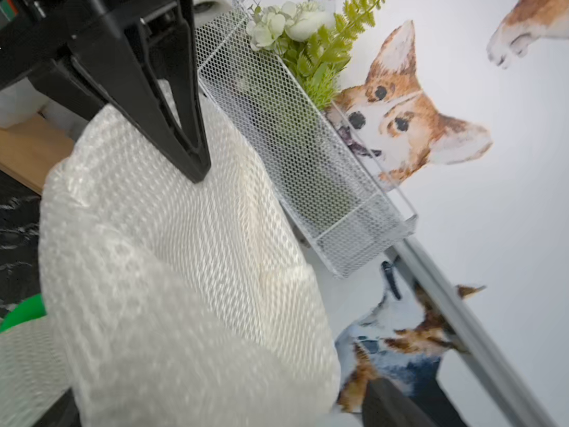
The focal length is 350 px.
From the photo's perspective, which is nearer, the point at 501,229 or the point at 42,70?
the point at 42,70

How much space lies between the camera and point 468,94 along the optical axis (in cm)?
52.5

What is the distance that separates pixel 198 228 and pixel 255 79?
1.087 ft

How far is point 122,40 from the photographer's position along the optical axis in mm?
120

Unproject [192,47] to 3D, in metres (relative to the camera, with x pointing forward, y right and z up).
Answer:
(0.171, -0.048, 0.079)

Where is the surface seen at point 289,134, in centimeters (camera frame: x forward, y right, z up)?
(45.6, 0.3, 9.6)

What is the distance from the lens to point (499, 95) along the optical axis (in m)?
0.52

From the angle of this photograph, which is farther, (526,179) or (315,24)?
(526,179)

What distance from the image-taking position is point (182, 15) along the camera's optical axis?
0.541 feet

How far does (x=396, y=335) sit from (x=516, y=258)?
0.20 metres

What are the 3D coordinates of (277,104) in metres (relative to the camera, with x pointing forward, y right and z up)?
(0.448, -0.012, 0.131)

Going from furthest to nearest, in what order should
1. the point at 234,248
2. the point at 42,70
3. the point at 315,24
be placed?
the point at 315,24
the point at 234,248
the point at 42,70

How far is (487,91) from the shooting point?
0.52 meters

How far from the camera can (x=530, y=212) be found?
53.5 cm

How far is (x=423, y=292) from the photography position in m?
0.58

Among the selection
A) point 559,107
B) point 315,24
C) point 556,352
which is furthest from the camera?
point 556,352

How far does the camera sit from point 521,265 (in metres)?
0.55

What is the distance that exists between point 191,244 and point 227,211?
3.8 cm

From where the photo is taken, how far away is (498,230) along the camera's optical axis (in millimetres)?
547

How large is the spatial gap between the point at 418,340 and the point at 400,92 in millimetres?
357

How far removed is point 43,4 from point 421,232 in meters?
0.55

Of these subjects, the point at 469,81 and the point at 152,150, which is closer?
the point at 152,150

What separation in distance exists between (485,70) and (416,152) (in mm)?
130
